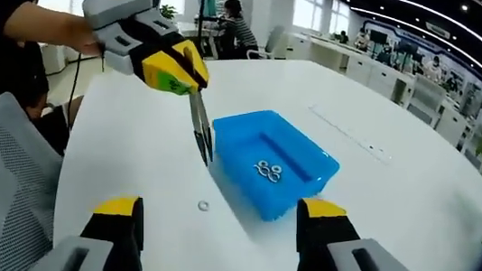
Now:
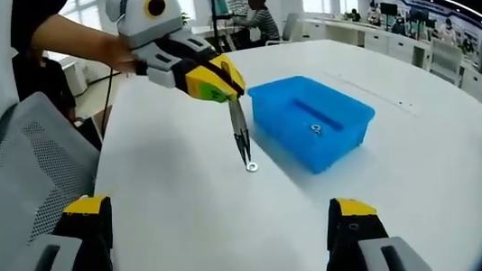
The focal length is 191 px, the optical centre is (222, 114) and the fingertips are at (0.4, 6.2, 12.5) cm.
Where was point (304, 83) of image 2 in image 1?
[273, 119]
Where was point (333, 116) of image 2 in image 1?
[297, 159]
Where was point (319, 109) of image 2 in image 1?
[283, 148]
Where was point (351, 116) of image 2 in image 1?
[314, 165]
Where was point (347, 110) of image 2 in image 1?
[312, 158]
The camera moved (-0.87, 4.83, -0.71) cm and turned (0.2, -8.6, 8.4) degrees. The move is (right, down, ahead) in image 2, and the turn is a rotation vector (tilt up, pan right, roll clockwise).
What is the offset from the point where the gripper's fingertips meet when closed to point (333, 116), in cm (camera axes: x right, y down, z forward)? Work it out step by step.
In image 1: (297, 159)
Lens distortion: too large to triangulate
Depth by eye ~ 27.0 cm
Right of the camera ~ 17.9 cm
Down from the camera ~ 0.2 cm
From the fingertips = (right, down, depth) - fingertips = (17.9, 0.2, 27.0) - (0.4, 6.2, 12.5) = (17.5, -6.0, 14.5) cm
Would the fingertips close on that exact spot? no
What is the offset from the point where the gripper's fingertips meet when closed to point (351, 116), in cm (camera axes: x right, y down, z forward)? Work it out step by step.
In image 1: (314, 165)
Lens distortion: too large to triangulate
Depth by eye ~ 23.6 cm
Right of the camera ~ 19.1 cm
Down from the camera ~ 0.3 cm
From the fingertips = (right, down, depth) - fingertips = (19.1, 0.3, 23.6) - (0.4, 6.2, 12.5) = (18.7, -5.9, 11.1) cm
Would the fingertips close on that exact spot? no
